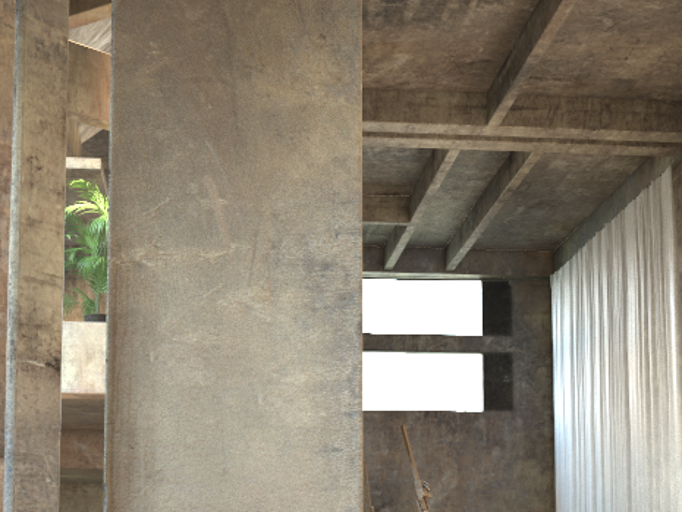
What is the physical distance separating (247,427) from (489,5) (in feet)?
45.2

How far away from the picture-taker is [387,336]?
29922mm

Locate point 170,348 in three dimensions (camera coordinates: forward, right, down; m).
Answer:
(5.49, -0.72, 0.39)

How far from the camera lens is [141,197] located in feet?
18.5

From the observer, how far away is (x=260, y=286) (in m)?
5.60

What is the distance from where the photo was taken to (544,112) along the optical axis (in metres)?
21.4

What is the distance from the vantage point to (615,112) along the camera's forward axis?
21.5 meters

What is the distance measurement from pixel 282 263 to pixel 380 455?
945 inches

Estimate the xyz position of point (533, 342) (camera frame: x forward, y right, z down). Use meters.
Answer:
(30.24, 4.49, 2.03)

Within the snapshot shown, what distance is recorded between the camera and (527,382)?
30.0 metres

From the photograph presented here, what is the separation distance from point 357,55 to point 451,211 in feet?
71.3

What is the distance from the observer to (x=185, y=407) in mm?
5431

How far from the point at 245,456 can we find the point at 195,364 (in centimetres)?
45

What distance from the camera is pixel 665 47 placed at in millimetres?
19731

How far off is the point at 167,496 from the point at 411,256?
24932mm

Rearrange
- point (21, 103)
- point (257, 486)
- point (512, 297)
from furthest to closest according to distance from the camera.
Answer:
point (512, 297) → point (21, 103) → point (257, 486)

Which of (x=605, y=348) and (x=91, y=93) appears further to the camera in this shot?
(x=605, y=348)

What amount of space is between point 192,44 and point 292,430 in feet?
5.73

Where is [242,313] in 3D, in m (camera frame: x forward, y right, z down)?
(5.56, -0.42, 0.25)

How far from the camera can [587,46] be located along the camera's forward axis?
64.5ft

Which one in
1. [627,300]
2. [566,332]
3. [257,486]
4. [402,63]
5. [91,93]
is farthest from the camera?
[566,332]

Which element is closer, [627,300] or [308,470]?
[308,470]

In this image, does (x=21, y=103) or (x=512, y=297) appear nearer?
(x=21, y=103)
